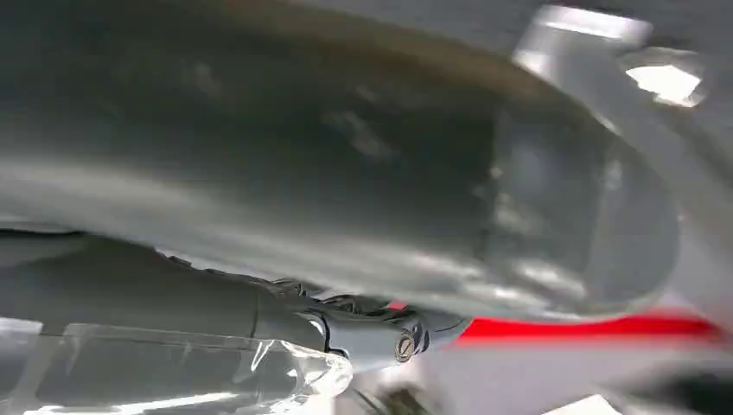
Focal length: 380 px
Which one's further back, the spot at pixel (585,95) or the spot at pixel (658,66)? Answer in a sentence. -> My answer is the spot at pixel (658,66).
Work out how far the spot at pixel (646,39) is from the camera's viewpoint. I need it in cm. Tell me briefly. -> 106.8 centimetres from the camera.
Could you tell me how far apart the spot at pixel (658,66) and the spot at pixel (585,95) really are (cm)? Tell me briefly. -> Close to 41.1 centimetres.
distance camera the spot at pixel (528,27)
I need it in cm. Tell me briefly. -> Roughly 103.6 centimetres from the viewpoint.
